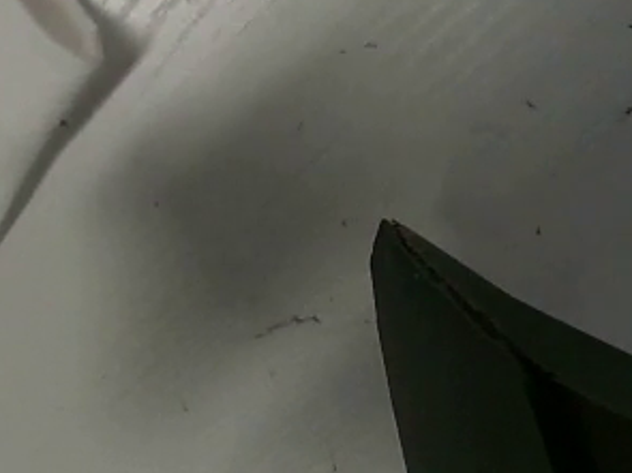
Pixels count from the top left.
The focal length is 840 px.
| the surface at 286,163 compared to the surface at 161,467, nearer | The surface at 286,163 |
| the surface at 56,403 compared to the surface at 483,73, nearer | The surface at 483,73 |
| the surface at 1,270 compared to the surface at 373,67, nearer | The surface at 373,67 |
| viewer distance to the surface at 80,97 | 175 millimetres |
